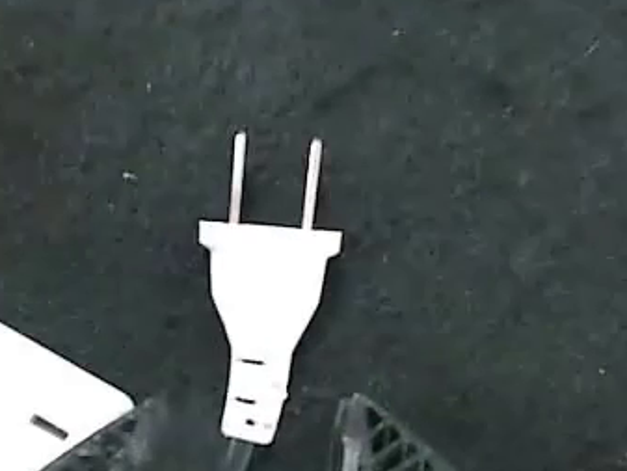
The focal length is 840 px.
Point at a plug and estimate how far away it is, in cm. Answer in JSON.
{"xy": [270, 285], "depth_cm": 14.6}
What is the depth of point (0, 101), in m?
0.15
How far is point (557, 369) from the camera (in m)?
0.15
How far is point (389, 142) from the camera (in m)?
0.15
